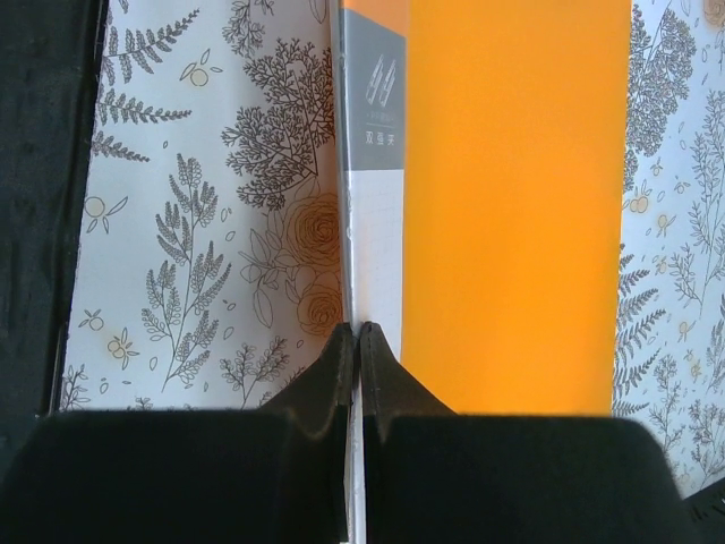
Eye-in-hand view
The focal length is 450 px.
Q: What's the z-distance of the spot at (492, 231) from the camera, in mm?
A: 241 mm.
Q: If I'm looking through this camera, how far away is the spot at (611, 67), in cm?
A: 24.9 cm.
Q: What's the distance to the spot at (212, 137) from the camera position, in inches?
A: Approximately 8.0 in.
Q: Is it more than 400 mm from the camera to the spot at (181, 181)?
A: No.
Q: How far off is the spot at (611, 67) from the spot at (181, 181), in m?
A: My estimate is 0.240 m.
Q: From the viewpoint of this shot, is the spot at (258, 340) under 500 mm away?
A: Yes.
